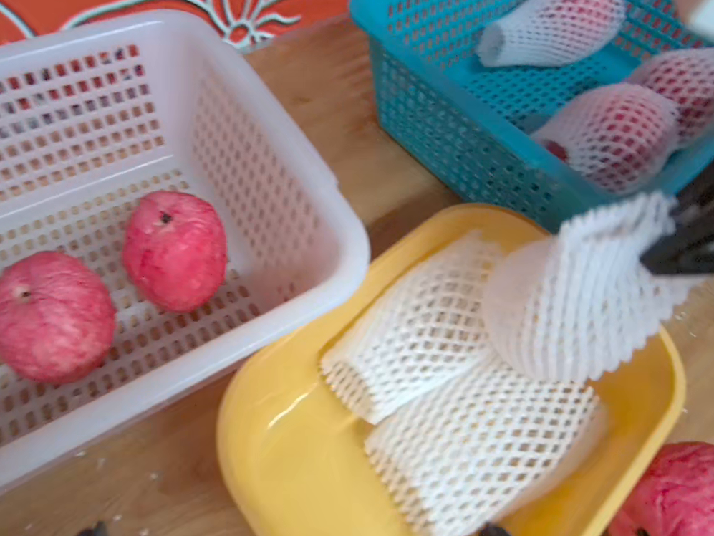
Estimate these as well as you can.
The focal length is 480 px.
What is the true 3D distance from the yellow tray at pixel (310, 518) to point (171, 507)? 80 mm
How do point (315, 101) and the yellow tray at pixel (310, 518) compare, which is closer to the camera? The yellow tray at pixel (310, 518)
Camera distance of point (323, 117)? 461 mm
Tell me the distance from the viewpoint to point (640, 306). 241 mm
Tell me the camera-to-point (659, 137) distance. 390 mm
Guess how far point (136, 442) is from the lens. 277 mm
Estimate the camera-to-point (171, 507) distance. 261 mm
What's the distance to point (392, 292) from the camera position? 309 mm
